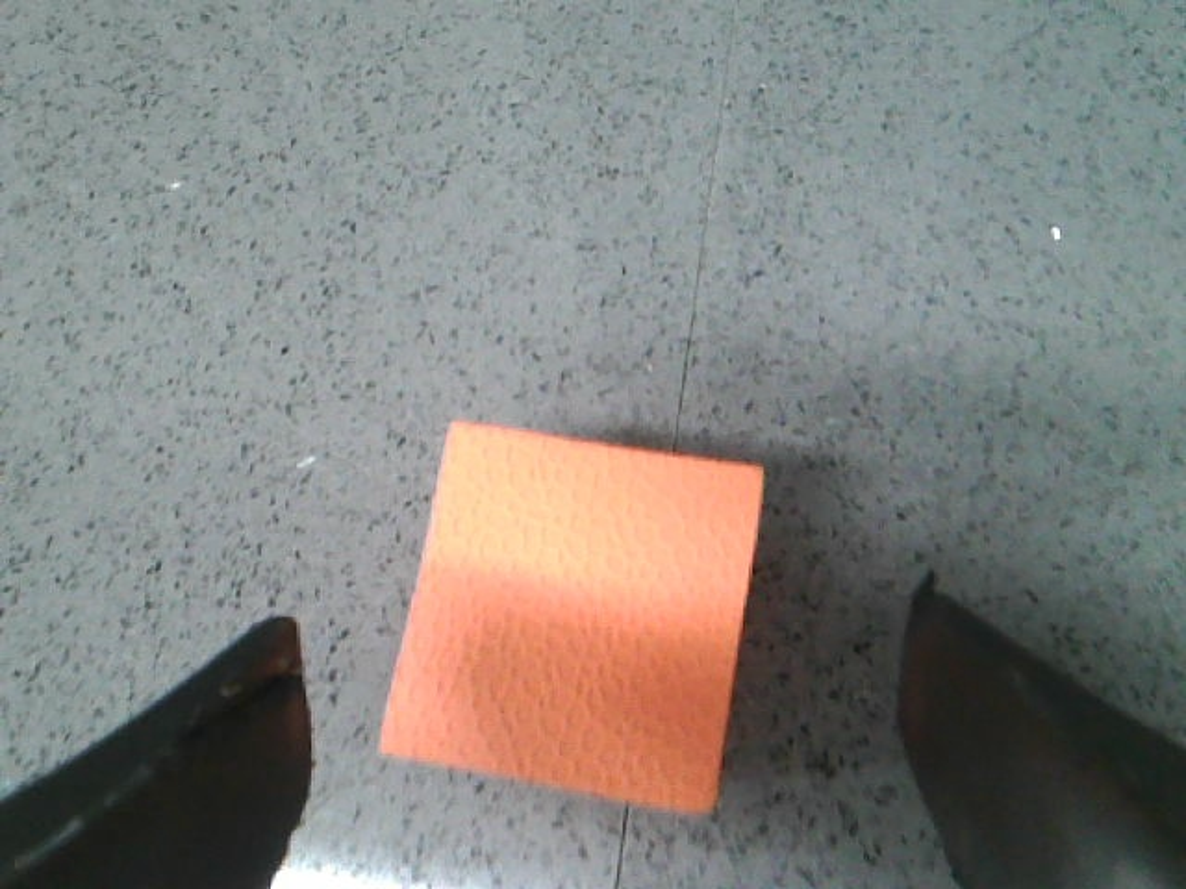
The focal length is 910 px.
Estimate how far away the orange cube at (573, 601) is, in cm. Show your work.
True span ≈ 5.9 cm
Endpoints: (546, 782), (597, 444)
Span in pixels = √((597 - 546)² + (782 - 444)²) = 342 px
Depth = focal length · true span / span in pixels = 910 · 5.9 / 342 = 15.7 cm
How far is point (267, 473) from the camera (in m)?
0.238
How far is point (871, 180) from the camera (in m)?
0.250
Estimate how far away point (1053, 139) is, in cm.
24.9
